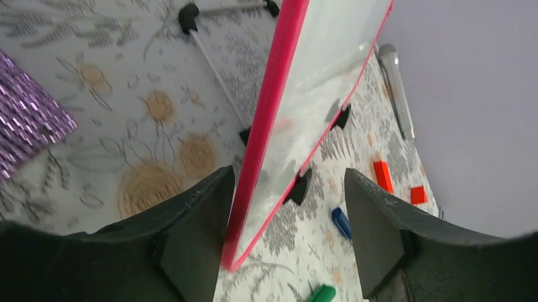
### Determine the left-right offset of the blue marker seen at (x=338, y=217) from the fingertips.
right by 5.1 cm

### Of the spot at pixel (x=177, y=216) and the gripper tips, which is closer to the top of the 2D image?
the gripper tips

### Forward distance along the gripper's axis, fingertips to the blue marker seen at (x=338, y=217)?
5.4 cm

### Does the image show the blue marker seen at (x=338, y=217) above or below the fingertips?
below

